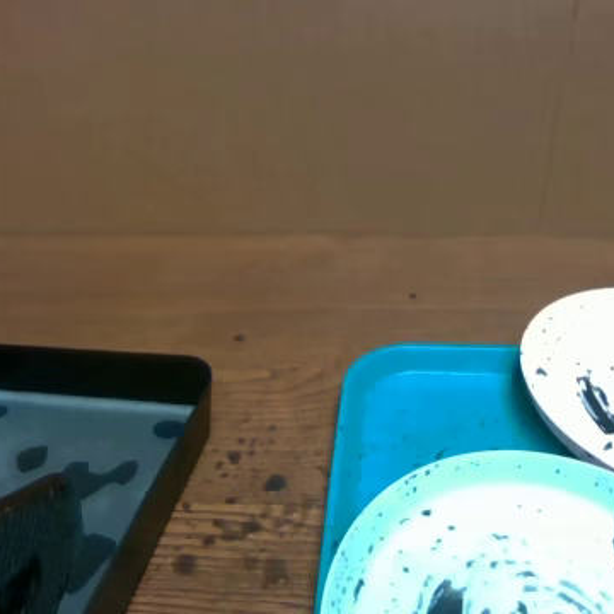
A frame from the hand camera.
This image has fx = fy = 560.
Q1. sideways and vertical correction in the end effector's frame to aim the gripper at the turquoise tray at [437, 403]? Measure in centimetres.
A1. Right 5.8 cm, down 14.5 cm.

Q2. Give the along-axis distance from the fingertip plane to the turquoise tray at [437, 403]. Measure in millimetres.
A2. 231 mm.

